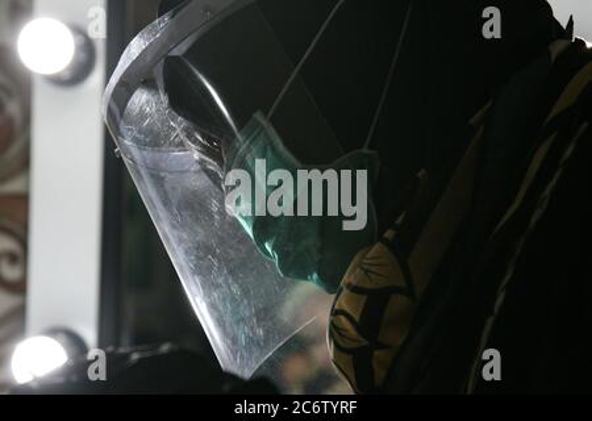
**Pick the farther one: the green face mask located at 299,201 or the round light bulb located at 46,46.**
round light bulb

**Measure the straight-line distance from the green face mask located at 299,201 to the light bulb socket located at 78,61. Report lengths in centimetres. Digits only.**
43.7

**the round light bulb located at 46,46 broader than 3.8 centimetres**
Yes.

**i need the depth for the light bulb socket located at 78,61
Report lengths in centimetres. Digits only.**
115.3

